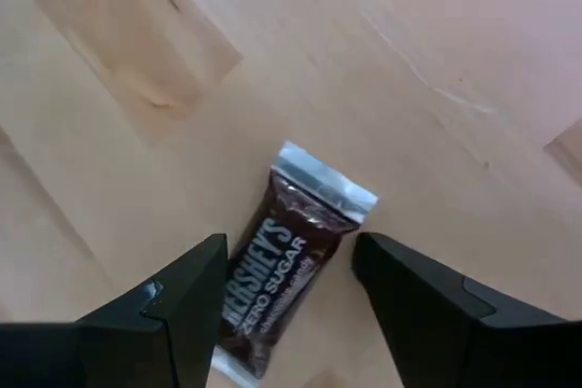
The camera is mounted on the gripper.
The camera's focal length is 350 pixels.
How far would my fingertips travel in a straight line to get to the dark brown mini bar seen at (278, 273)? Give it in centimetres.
1.3
